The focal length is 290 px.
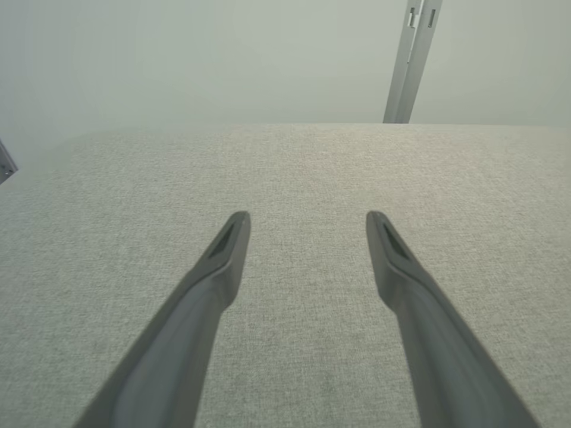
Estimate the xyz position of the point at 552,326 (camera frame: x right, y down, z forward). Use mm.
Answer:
(173, 73, 174)

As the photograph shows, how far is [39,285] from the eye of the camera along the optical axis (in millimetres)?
203

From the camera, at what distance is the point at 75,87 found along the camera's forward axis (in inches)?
25.10

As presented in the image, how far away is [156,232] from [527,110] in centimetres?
92.6

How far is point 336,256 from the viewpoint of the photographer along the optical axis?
0.215 meters

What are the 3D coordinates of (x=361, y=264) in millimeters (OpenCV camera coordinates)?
(56, 37, 210)

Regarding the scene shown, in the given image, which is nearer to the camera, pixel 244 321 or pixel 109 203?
pixel 244 321

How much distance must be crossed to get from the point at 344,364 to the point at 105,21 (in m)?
0.729

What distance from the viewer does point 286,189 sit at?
0.276m

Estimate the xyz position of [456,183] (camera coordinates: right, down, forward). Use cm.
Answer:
(17.5, -3.1, 28.4)

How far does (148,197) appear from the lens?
27.1cm

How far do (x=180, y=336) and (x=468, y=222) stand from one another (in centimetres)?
25.2

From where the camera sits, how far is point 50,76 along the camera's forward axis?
24.40 inches

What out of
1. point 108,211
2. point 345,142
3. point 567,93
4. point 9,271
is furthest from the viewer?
point 567,93

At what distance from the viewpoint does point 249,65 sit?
0.626m

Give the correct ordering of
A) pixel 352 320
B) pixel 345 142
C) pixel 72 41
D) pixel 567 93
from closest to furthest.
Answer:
pixel 352 320 → pixel 345 142 → pixel 72 41 → pixel 567 93

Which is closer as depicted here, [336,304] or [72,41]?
[336,304]

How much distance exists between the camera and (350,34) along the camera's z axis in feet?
1.948

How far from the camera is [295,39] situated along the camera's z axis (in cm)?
59.6

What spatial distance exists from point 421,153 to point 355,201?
0.448 ft

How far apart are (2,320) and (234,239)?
199 millimetres

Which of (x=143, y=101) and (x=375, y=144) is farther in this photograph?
(x=143, y=101)

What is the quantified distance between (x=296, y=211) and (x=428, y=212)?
11.7 cm
